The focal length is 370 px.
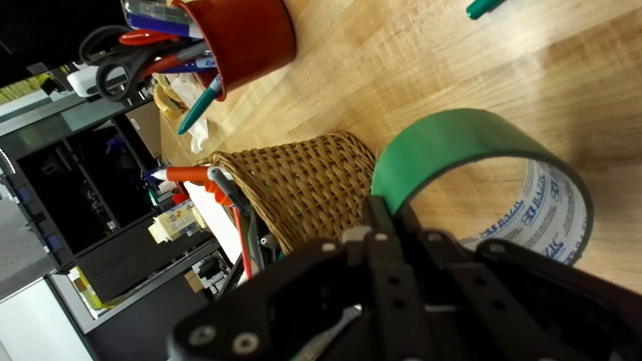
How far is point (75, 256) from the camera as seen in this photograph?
2661 mm

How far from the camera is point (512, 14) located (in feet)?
0.567

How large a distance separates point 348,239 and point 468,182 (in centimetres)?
14.7

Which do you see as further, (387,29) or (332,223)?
(332,223)

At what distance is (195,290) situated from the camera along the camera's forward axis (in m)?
4.567

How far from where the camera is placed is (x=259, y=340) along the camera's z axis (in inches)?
3.30

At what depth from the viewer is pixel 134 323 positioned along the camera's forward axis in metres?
4.289

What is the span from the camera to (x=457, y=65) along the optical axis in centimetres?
21.1

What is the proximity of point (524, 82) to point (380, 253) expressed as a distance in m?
0.130

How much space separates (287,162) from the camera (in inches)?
12.12

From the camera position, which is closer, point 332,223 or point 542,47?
point 542,47

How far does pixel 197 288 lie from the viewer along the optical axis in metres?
4.584

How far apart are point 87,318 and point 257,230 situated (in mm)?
4862

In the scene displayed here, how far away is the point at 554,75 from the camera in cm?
17.2

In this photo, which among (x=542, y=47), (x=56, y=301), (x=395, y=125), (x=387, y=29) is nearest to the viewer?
(x=542, y=47)

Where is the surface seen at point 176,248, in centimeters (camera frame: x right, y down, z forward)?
(-114.3, 53.8, 289.4)

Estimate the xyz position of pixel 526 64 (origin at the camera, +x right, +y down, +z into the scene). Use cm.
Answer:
(10.0, -5.6, 17.9)

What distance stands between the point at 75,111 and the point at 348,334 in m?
5.168

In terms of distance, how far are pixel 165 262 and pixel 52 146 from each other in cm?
125.3

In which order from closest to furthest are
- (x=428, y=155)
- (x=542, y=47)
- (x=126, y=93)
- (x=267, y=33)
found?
(x=428, y=155) < (x=542, y=47) < (x=267, y=33) < (x=126, y=93)

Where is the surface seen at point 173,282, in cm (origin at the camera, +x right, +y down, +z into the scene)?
(-181.6, 125.3, 452.1)

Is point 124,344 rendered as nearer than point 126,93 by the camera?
No

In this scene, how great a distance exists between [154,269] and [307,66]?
114.00 inches
